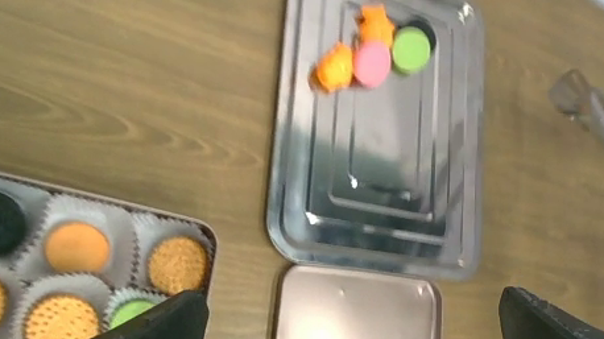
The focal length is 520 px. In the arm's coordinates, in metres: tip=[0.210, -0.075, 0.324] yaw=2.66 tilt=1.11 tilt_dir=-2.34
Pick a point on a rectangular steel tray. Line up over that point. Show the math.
Rectangular steel tray: at (376, 169)
Spot straight below the gripper: (165, 312)
Error right in the image ≈ 0.206 m
Error up in the image ≈ 0.148 m
Image right, in the arm's axes = (cos(yaw), sin(yaw)) = (cos(2.66), sin(2.66)) = (-0.886, 0.463)
Image up, in the arm's axes = (-sin(yaw), cos(yaw)) = (-0.463, -0.886)
Move = error right × image right + error up × image up = 0.206 × (-0.886, 0.463) + 0.148 × (-0.463, -0.886) = (-0.251, -0.036) m
Target = tip + move = (0.210, -0.075) + (-0.251, -0.036) = (-0.041, -0.111) m
Distance to move = √((-0.251)² + (-0.036)²) = 0.254 m
Lined up before the move (within 0.02 m)? 0.254 ≥ 0.02, so no
